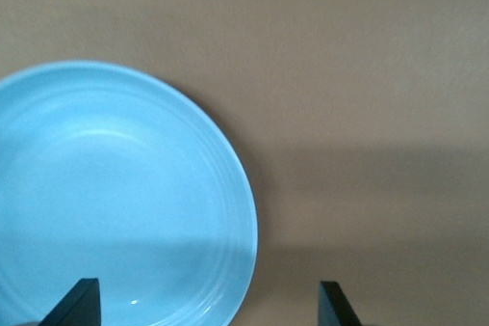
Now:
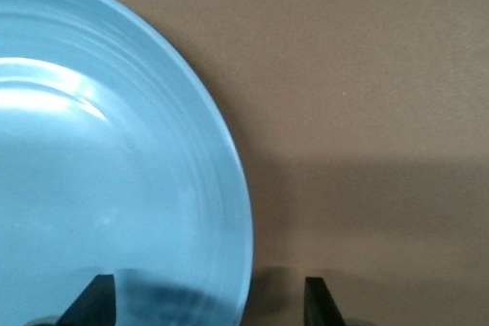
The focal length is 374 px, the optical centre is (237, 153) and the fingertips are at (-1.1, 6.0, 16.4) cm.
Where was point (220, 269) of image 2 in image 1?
[237, 227]
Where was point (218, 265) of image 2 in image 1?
[235, 225]
